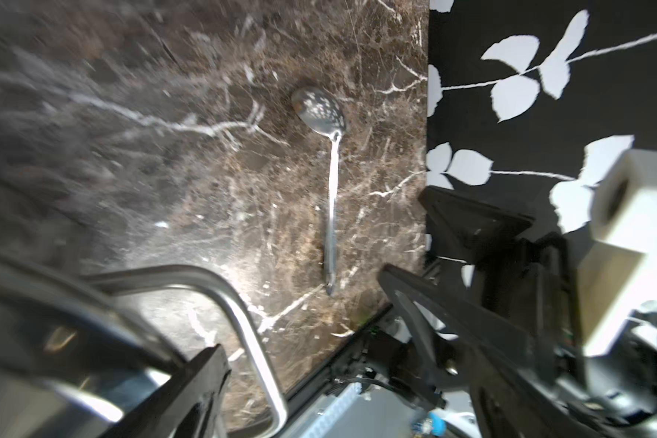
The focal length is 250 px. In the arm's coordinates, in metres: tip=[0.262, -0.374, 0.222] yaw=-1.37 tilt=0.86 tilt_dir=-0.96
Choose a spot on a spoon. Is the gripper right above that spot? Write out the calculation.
Spoon: at (317, 107)
Where the gripper would land: (186, 248)
Gap right in the image ~ 0.153 m
Gap up in the image ~ 0.140 m
Image right, in the arm's axes = (cos(yaw), sin(yaw)) = (cos(-1.37), sin(-1.37)) = (0.199, -0.980)
Image up, in the arm's axes = (-sin(yaw), cos(yaw)) = (0.980, 0.199)
Move = gap right * image right + gap up * image up = 0.153 * (0.199, -0.980) + 0.140 * (0.980, 0.199) = (0.168, -0.122) m
Target = tip + move = (0.262, -0.374) + (0.168, -0.122) = (0.430, -0.496) m
Length of the move = sqrt(0.168**2 + (-0.122)**2) = 0.208 m
Lined up (within 0.02 m)? 0.208 >= 0.02, so no
